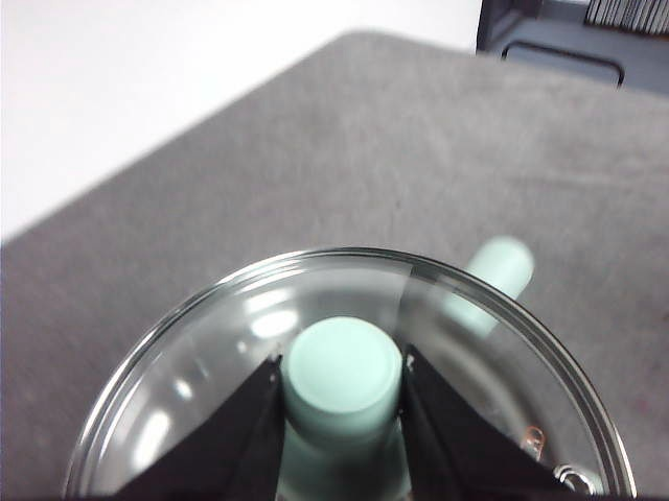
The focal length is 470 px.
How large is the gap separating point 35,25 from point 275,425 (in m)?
0.446

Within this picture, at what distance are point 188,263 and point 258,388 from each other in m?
0.346

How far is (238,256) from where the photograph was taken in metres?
0.428

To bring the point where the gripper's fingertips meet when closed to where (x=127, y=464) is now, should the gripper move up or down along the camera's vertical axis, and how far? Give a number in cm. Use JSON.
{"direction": "down", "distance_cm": 3.7}

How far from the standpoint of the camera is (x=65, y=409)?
0.326 meters

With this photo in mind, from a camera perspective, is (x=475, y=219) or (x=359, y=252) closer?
(x=359, y=252)

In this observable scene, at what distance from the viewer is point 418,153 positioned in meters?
0.539

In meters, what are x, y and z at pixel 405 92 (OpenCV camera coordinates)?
(0.084, -0.214, 0.641)

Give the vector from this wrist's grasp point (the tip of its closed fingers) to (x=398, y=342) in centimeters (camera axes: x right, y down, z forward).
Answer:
(2.1, 0.6, 6.3)

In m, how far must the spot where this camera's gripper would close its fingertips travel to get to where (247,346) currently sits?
0.071

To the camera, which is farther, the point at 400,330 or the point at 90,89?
the point at 90,89

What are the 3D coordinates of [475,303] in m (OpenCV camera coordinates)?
(0.051, 0.020, 0.184)

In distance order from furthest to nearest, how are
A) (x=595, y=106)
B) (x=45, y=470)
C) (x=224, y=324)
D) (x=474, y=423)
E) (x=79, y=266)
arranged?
(x=595, y=106), (x=79, y=266), (x=45, y=470), (x=224, y=324), (x=474, y=423)

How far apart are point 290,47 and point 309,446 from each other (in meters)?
0.678

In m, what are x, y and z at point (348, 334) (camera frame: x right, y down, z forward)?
(0.002, 0.021, 0.119)

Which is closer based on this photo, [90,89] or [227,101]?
[90,89]

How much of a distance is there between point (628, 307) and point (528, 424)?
0.278m

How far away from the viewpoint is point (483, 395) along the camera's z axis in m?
0.169

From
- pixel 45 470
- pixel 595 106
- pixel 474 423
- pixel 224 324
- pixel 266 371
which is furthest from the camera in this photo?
pixel 595 106

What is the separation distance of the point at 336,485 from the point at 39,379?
1.038 ft

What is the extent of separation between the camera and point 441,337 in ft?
0.604

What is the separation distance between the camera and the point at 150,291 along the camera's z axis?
0.399 metres

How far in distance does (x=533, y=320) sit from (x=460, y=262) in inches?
9.89

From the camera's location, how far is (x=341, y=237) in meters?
0.445

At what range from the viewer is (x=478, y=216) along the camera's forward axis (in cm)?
46.2

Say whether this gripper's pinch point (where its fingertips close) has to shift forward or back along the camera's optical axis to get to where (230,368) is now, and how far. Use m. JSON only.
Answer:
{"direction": "forward", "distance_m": 0.055}

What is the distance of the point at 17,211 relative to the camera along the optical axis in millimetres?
449
